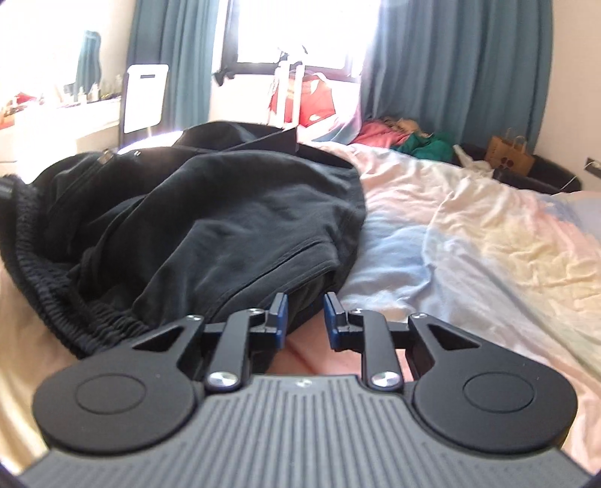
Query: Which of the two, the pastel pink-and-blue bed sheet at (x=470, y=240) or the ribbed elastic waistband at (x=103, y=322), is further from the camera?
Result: pastel pink-and-blue bed sheet
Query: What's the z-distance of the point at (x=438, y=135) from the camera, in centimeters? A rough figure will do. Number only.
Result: 128
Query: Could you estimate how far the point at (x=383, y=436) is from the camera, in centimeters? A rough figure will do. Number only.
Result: 4
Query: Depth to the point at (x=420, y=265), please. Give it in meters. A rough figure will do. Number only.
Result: 0.35
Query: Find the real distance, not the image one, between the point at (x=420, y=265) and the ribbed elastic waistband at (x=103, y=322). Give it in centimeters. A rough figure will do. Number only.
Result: 36
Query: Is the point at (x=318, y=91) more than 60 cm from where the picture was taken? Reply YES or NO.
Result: YES.
